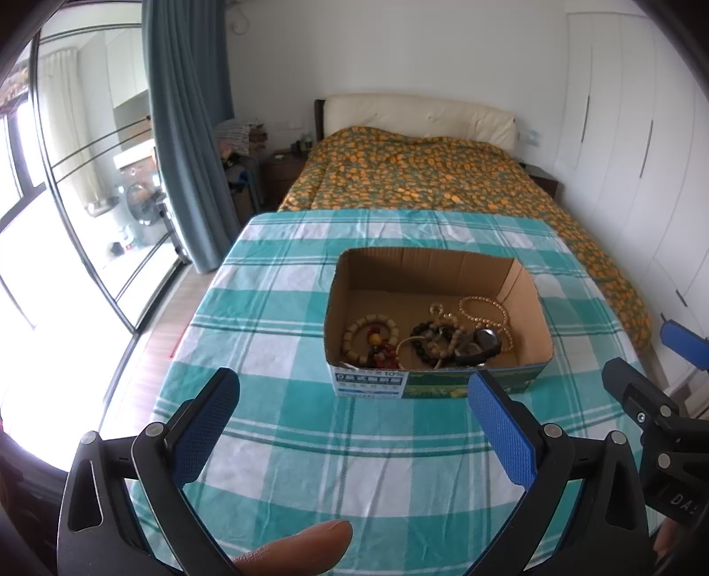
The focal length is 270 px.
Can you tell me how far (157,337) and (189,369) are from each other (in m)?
1.357

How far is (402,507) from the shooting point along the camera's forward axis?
23.4 cm

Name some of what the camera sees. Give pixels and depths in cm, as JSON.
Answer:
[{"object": "checked counter", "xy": [284, 310], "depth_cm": 45.8}]

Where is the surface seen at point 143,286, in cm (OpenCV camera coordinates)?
(-143.5, -5.3, 148.3)

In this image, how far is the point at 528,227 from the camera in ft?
2.133

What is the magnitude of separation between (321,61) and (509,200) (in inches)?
72.89

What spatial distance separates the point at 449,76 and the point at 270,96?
62.03 inches

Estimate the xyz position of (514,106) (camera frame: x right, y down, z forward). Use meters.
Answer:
(1.508, -1.735, 1.755)

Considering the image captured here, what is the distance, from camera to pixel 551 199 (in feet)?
4.788

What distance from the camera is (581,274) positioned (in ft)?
1.629

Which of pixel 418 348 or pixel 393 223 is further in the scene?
pixel 393 223

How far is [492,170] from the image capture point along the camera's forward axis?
5.730ft

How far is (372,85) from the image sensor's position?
1.814m

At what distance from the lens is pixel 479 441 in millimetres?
283

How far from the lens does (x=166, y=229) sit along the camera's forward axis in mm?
1689

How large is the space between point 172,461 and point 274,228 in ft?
2.164

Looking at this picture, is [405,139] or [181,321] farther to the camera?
[405,139]
